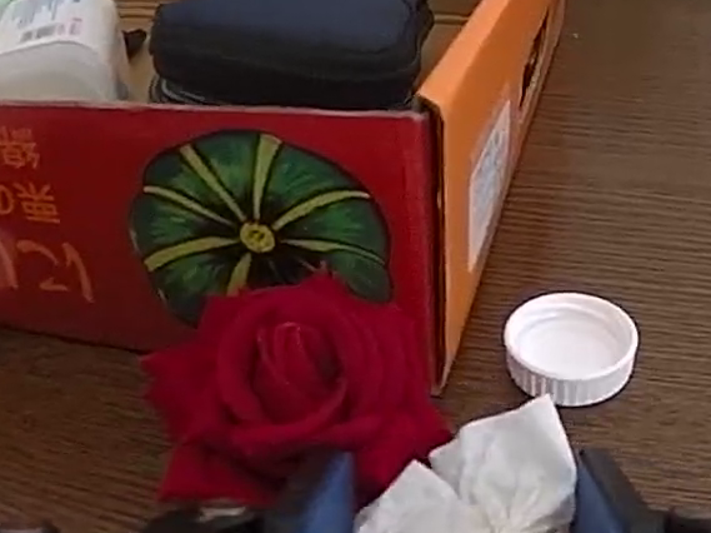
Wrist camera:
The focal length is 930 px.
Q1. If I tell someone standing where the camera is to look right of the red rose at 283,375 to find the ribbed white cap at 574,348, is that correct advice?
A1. yes

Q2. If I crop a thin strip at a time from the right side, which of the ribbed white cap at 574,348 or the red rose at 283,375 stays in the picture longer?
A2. the red rose

